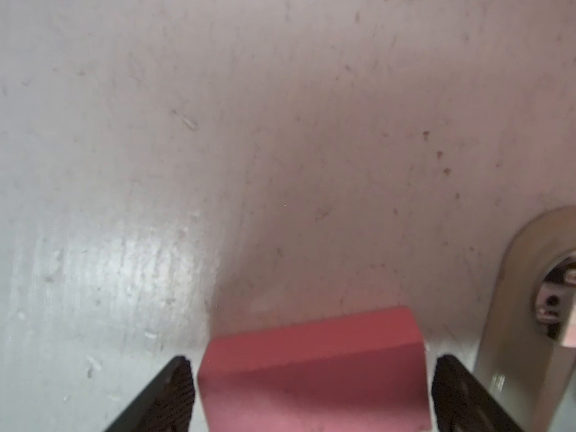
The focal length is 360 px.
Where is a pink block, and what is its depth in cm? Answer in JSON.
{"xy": [314, 396], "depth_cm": 9.5}
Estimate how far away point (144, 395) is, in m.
0.08
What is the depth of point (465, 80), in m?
0.09
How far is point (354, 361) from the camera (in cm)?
9.3
